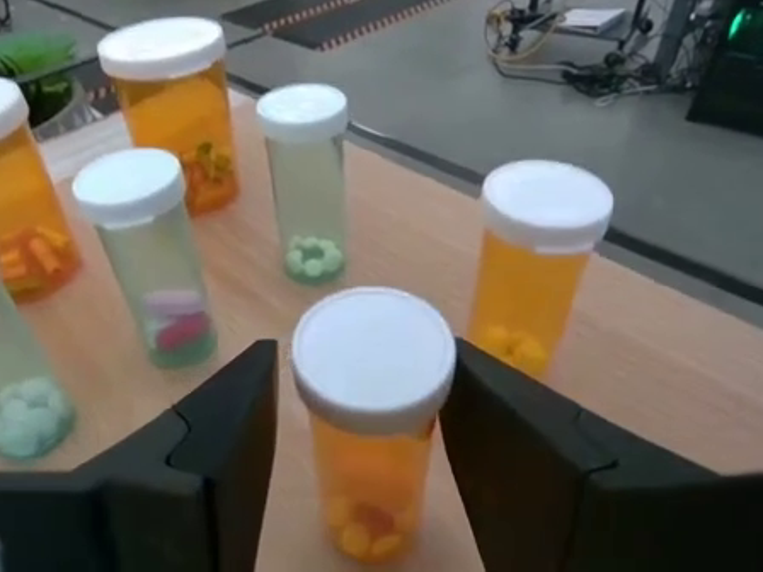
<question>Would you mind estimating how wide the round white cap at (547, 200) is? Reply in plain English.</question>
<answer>Somewhere near 0.026 m.</answer>
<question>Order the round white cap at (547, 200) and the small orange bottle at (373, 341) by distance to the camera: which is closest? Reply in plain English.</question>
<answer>Pretty sure it's the small orange bottle.</answer>
